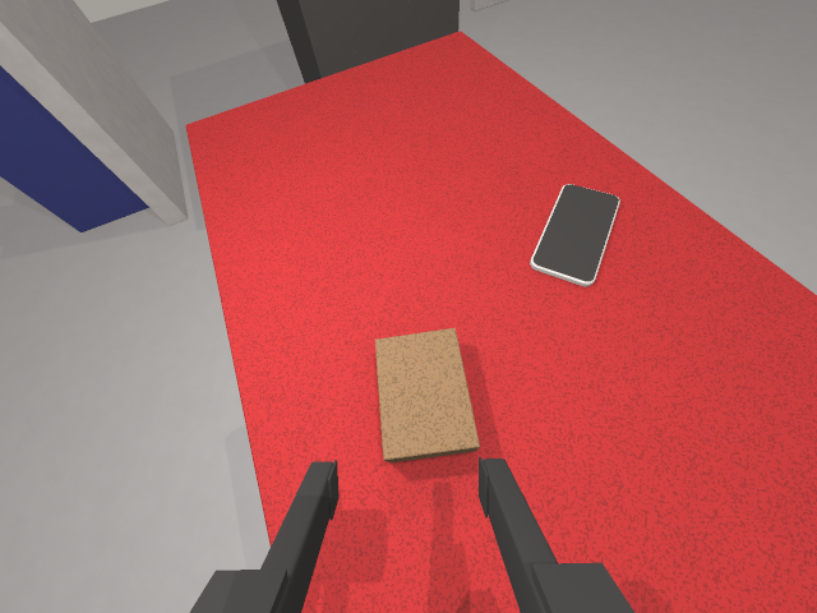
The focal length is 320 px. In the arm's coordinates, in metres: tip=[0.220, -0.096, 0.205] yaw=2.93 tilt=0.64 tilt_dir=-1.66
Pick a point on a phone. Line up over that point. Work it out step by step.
Phone: pixel (576, 235)
Where the gripper would land if lowered vertically: (422, 480)
Offset right in the picture ≈ 0.192 m
Offset up in the picture ≈ 0.252 m
Picture right, in the arm's axes = (cos(yaw), sin(yaw)) = (cos(2.93), sin(2.93)) = (-0.978, 0.210)
Picture up, in the arm's axes = (-sin(yaw), cos(yaw)) = (-0.210, -0.978)
Move = offset right × picture right + offset up × picture up = 0.192 × (-0.978, 0.210) + 0.252 × (-0.210, -0.978) = (-0.241, -0.206) m
Goal = tip + move = (0.220, -0.096) + (-0.241, -0.206) = (-0.021, -0.302) m
Distance to move = √((-0.241)² + (-0.206)²) = 0.317 m
Lined up before the move (within 0.02 m)? 0.317 ≥ 0.02, so no
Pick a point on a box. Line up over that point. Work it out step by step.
Box: pixel (424, 397)
Where the gripper would land if lowered vertically: (422, 480)
Offset right in the picture ≈ 0.006 m
Offset up in the picture ≈ 0.063 m
Picture right, in the arm's axes = (cos(yaw), sin(yaw)) = (cos(2.93), sin(2.93)) = (-0.978, 0.210)
Picture up, in the arm's axes = (-sin(yaw), cos(yaw)) = (-0.210, -0.978)
Move = offset right × picture right + offset up × picture up = 0.006 × (-0.978, 0.210) + 0.063 × (-0.210, -0.978) = (-0.019, -0.060) m
Goal = tip + move = (0.220, -0.096) + (-0.019, -0.060) = (0.201, -0.156) m
Distance to move = √((-0.019)² + (-0.060)²) = 0.063 m
Lined up before the move (within 0.02 m)? 0.063 ≥ 0.02, so no
